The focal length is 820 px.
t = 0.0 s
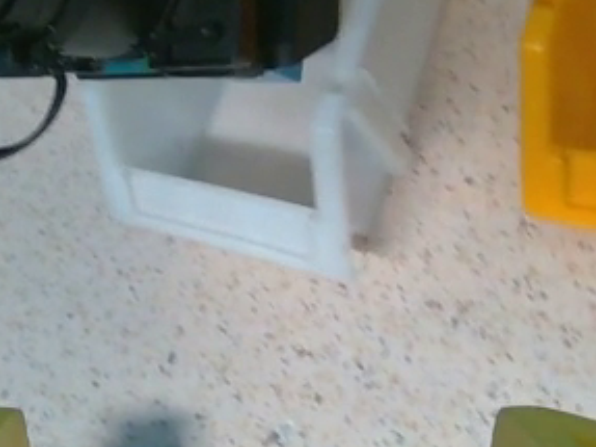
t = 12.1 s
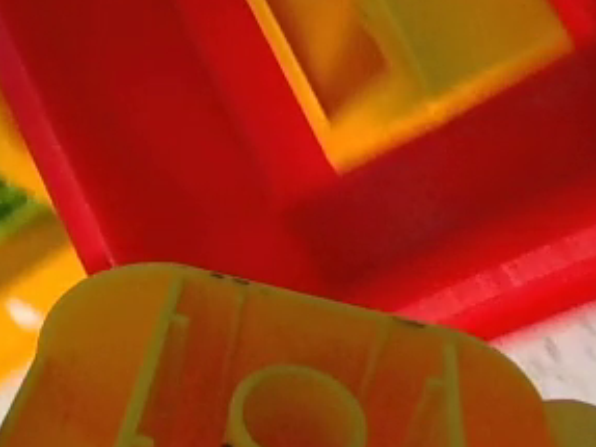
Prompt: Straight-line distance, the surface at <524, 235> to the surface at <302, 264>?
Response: Roughly 2.9 inches in a straight line.

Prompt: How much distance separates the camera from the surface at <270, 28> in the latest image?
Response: Depth: 7.6 inches.

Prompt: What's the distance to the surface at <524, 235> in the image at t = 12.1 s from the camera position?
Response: About 6.9 inches from the camera.

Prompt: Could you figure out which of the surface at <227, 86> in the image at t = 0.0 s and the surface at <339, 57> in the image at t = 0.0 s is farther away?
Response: That would be the surface at <227, 86> in the image at t = 0.0 s.

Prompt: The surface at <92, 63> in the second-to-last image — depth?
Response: Estimated at 10.2 inches.

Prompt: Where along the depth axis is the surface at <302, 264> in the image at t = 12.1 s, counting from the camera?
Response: About 9.1 inches from the camera.

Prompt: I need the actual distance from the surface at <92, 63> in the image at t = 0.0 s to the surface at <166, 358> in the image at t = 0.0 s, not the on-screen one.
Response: Roughly 6.0 inches in a straight line.

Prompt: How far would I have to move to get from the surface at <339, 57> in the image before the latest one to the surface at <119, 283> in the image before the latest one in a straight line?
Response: The distance is about 6.7 inches.

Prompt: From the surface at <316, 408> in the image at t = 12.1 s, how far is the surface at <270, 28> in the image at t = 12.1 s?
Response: ~4.8 inches

